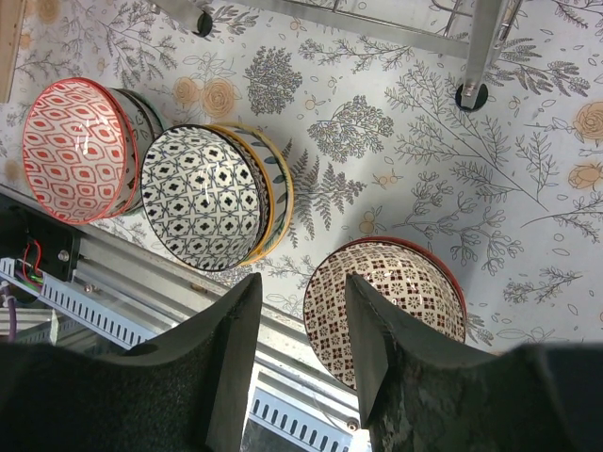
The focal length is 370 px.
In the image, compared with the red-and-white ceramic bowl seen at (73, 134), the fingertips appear lower.
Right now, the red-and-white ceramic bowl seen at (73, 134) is 31.1 centimeters from the gripper tips.
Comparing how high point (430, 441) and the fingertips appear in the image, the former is lower.
